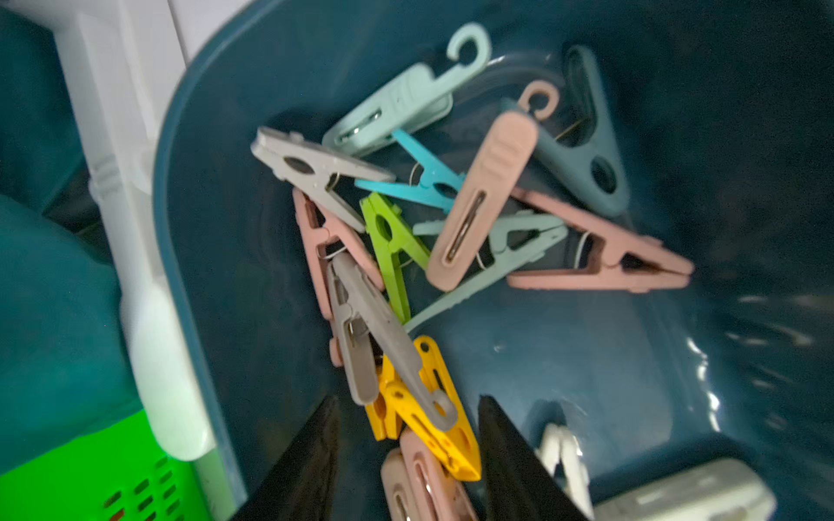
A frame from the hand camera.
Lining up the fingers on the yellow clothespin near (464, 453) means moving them 2 cm right and 3 cm down.
